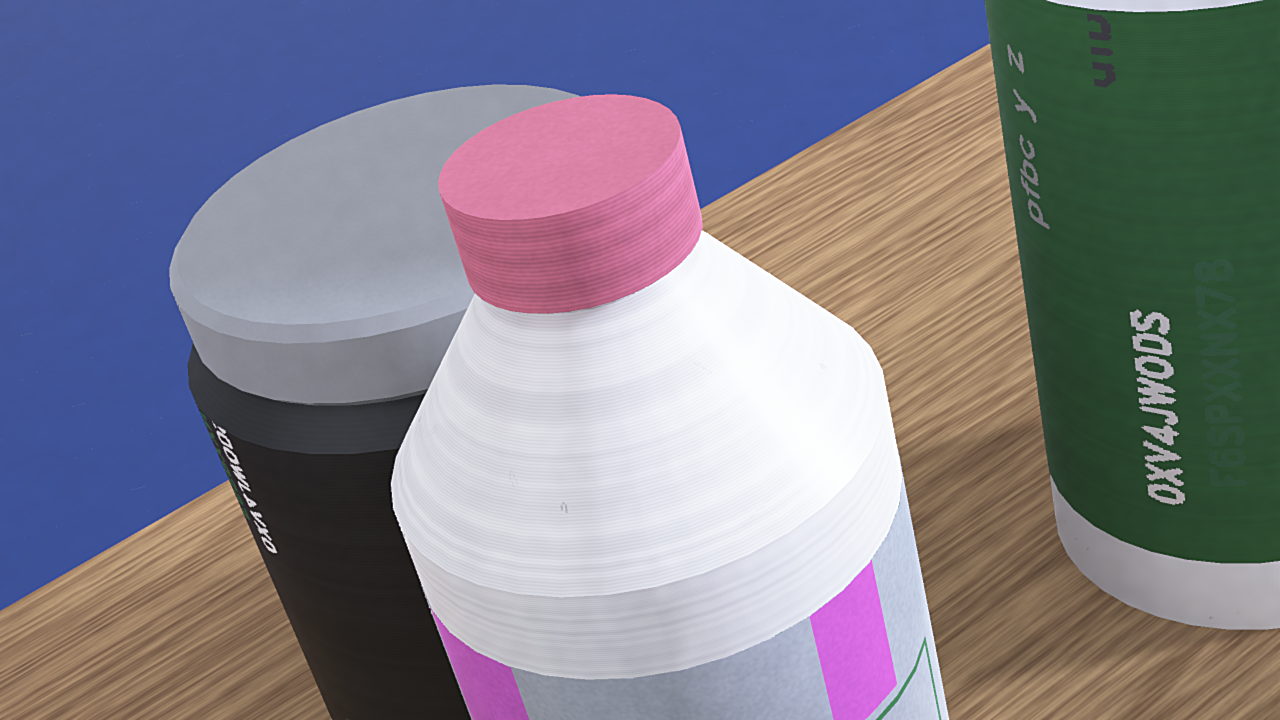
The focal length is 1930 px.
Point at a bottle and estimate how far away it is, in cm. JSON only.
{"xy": [651, 455], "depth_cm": 22.8}
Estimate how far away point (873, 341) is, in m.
0.427
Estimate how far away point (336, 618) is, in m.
0.315
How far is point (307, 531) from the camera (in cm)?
30.4
